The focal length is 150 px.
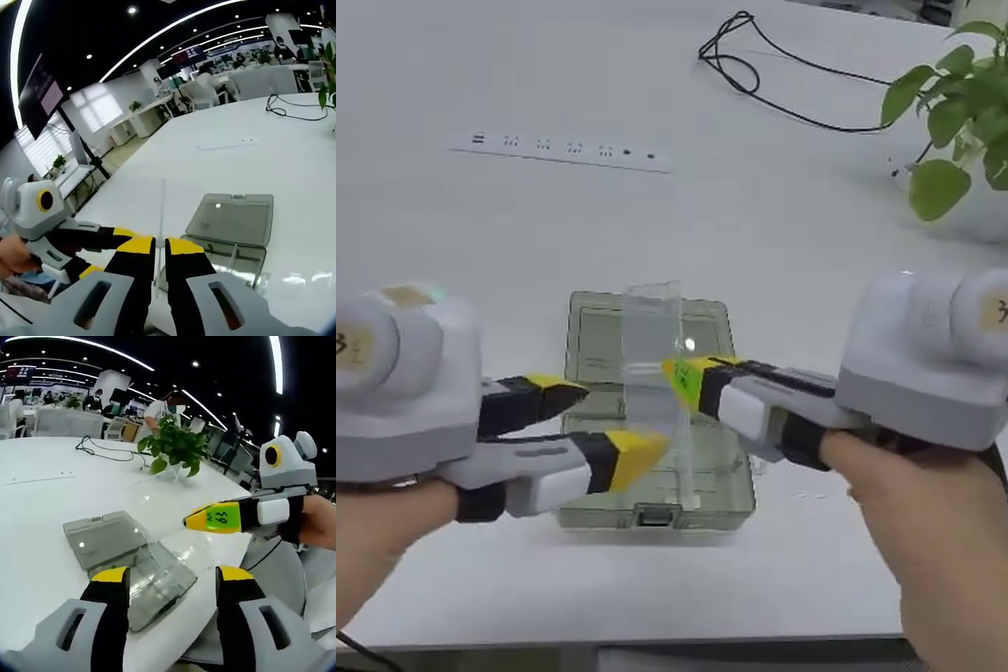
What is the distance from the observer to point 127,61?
4.503 metres

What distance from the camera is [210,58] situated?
5063mm

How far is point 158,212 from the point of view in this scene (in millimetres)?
415

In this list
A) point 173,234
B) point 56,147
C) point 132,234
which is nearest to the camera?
point 132,234

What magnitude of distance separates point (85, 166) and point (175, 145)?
1.951 ft

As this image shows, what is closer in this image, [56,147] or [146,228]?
[146,228]

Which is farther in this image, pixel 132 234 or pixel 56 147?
pixel 56 147

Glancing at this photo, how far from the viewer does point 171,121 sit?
122.3 centimetres

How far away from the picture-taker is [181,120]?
43.04 inches

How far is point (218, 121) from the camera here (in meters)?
0.760

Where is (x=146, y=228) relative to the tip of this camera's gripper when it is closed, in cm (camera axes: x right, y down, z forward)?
(-5.5, 10.1, 25.9)

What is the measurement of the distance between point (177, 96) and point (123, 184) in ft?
12.862

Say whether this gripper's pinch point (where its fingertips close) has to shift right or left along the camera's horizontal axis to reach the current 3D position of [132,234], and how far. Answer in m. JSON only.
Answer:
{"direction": "left", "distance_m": 0.043}

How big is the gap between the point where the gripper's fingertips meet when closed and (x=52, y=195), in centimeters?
14.5

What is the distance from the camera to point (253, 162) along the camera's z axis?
15.47 inches

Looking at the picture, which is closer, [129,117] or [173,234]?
[173,234]

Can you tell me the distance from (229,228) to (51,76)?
3.096ft

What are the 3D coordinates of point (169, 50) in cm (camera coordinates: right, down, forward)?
(12.2, -482.5, 464.9)

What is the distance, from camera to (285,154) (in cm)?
33.9

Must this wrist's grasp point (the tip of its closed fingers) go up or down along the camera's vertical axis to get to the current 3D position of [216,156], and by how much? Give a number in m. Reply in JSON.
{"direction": "up", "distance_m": 0.106}

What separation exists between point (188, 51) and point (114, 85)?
417.9cm

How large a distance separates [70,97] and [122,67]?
242.4cm

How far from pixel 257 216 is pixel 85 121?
536.2 cm

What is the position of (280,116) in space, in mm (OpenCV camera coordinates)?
(523, -243, 509)

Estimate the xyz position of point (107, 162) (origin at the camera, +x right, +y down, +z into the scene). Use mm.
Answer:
(-1713, -155, 3961)

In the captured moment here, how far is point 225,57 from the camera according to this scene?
4.785 m

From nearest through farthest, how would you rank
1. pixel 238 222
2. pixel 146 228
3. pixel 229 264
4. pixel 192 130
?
pixel 229 264
pixel 238 222
pixel 146 228
pixel 192 130
